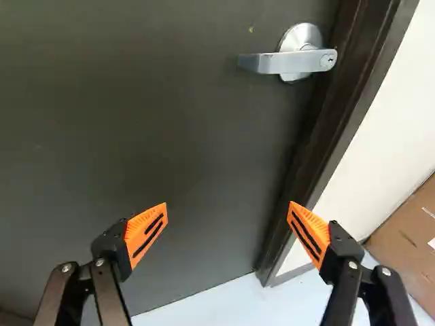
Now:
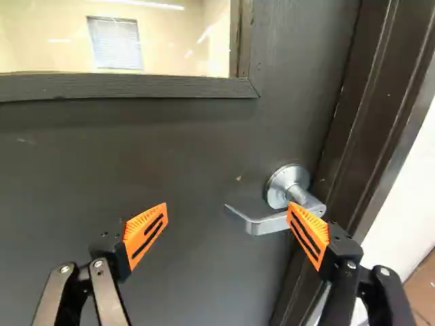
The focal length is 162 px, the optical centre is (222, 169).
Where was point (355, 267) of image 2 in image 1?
on the gripper
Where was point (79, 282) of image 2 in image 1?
on the gripper
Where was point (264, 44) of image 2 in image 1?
out of view
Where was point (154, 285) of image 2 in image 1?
[171, 151]
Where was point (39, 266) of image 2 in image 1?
[66, 102]
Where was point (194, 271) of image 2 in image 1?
[206, 143]
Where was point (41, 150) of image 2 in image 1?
out of view
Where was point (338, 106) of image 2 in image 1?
out of view
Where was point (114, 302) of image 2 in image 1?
on the gripper
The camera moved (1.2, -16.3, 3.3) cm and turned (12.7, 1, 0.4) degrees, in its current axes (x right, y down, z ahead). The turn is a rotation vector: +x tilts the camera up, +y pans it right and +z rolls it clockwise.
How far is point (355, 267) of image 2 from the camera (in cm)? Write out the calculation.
Same point in image 1: it moves with the camera, so can't triangulate
Estimated depth ~ 10.1 cm
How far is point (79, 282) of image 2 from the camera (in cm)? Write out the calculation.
Same point in image 1: it moves with the camera, so can't triangulate
Estimated depth ~ 9.9 cm
